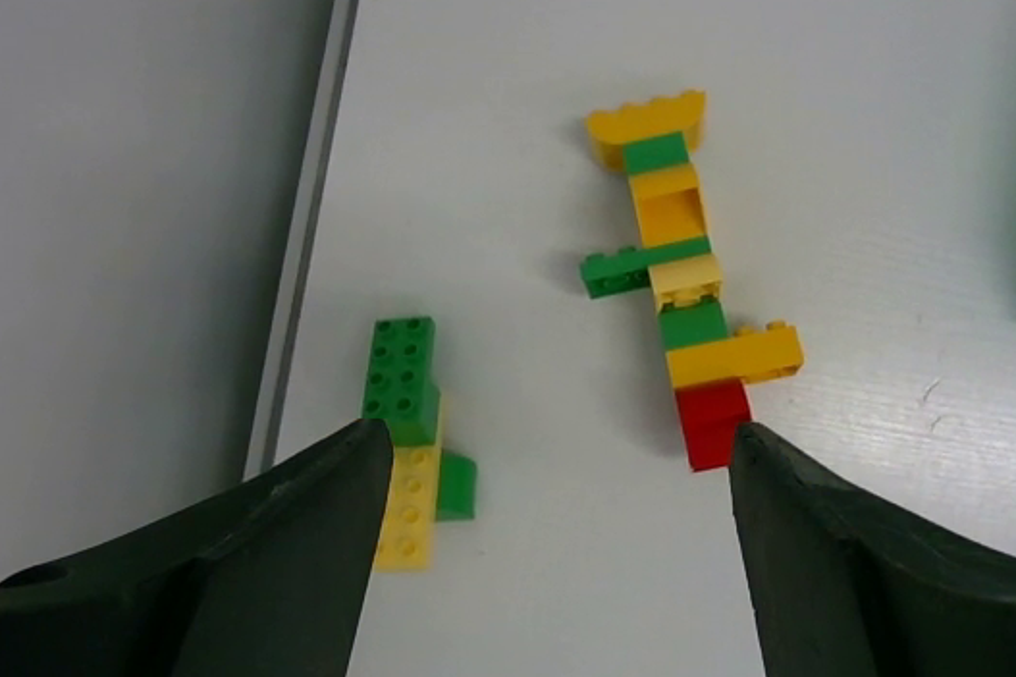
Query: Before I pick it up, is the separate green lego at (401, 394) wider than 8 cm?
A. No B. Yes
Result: A. No
